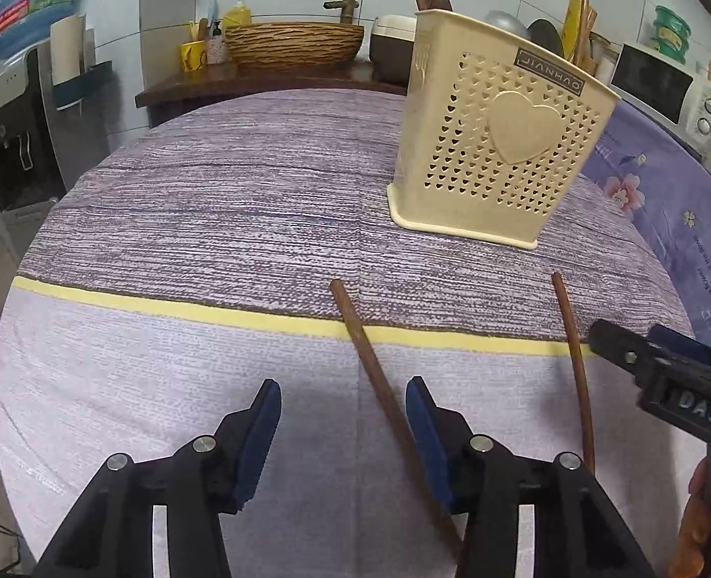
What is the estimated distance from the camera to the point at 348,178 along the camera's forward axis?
25.9 centimetres

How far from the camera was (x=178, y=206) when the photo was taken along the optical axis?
0.211 meters

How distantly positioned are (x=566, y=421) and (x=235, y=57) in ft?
3.043

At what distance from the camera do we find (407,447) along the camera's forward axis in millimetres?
122

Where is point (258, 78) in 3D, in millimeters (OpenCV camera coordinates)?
(-216, -488, 573)

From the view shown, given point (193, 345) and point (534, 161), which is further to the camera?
point (534, 161)

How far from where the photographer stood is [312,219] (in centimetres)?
21.5

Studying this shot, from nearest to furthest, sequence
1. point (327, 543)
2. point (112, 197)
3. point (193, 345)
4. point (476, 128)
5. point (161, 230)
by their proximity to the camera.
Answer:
point (327, 543)
point (193, 345)
point (476, 128)
point (161, 230)
point (112, 197)

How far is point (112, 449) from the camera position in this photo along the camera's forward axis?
0.095 m

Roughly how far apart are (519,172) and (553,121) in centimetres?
4.7

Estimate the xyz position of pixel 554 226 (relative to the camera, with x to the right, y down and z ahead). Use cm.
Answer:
(20.6, -6.7, 27.0)

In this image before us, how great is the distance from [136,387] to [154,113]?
86.3 centimetres

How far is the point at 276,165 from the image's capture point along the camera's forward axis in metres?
0.263

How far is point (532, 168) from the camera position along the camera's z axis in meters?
0.179

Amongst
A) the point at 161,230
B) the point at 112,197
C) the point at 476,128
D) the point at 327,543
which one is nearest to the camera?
the point at 327,543

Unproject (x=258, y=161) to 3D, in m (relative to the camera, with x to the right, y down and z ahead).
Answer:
(-0.089, -0.121, 0.265)

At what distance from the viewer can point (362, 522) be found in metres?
0.098

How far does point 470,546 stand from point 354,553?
78 millimetres

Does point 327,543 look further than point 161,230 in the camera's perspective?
No

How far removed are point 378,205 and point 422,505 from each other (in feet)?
0.672

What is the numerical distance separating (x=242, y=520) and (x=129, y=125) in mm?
984

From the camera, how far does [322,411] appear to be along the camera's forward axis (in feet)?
0.422

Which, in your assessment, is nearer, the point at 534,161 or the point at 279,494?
the point at 279,494
